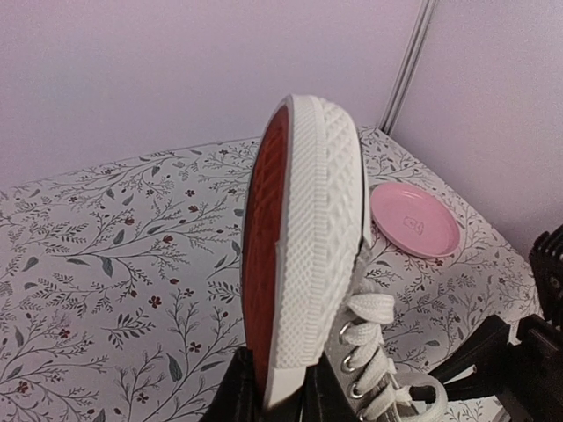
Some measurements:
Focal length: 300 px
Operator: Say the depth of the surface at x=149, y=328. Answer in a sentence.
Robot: That's 31.5 cm.
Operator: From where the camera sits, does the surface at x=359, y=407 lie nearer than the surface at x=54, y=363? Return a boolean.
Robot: true
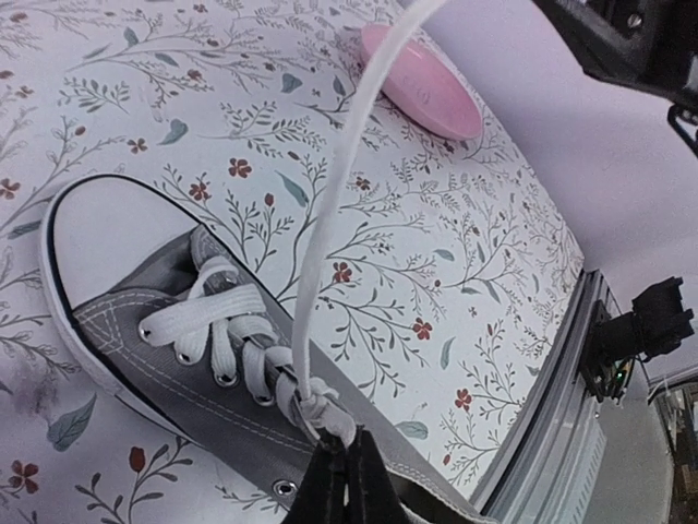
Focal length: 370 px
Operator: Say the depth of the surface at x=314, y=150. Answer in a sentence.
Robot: That's 28.1 cm.
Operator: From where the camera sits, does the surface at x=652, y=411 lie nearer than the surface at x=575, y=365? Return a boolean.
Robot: false
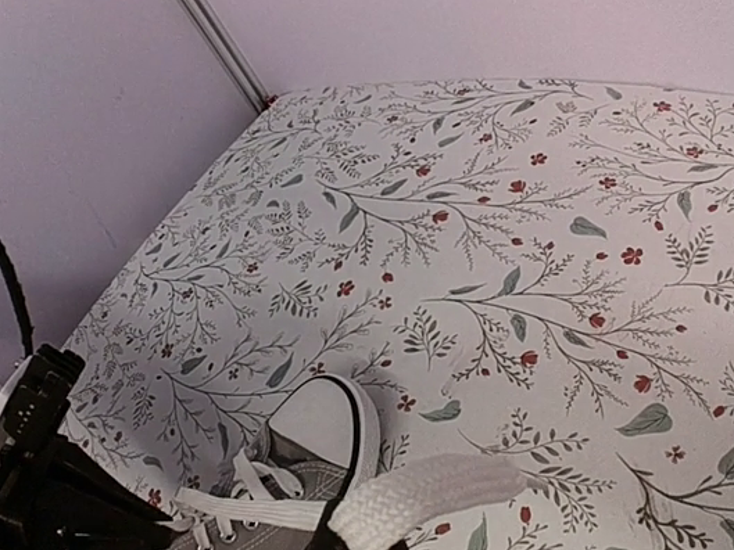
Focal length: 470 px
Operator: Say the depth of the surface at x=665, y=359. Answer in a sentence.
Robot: That's 25.1 cm.
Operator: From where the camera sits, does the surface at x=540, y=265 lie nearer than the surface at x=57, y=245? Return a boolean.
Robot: true
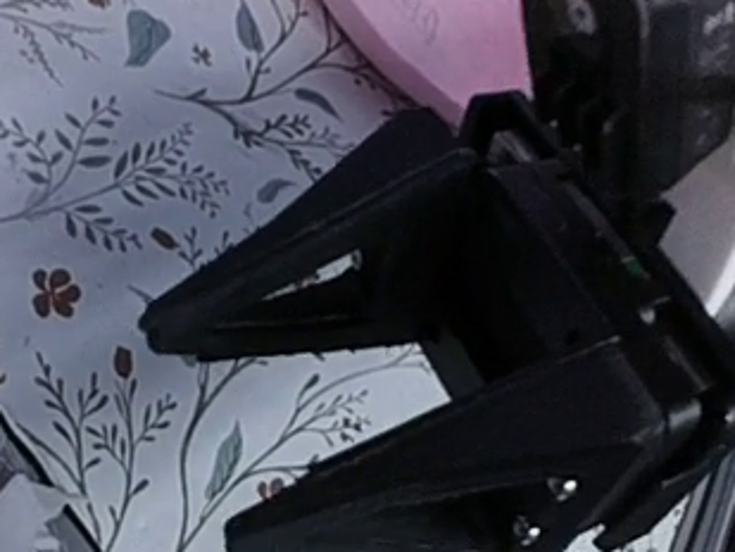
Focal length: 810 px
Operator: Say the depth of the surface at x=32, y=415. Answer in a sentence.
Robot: That's 20.6 cm.
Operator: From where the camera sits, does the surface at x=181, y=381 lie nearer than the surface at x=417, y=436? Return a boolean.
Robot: false
